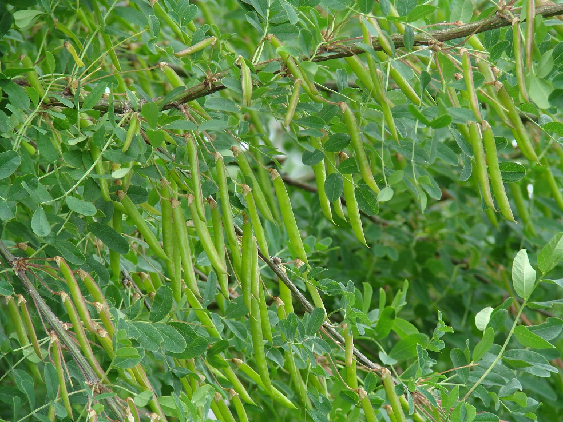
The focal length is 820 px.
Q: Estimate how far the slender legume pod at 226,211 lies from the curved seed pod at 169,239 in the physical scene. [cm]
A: 2.5
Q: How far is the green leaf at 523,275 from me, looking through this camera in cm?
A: 32.0
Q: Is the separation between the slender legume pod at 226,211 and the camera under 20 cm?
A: no
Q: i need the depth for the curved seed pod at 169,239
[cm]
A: 30.9
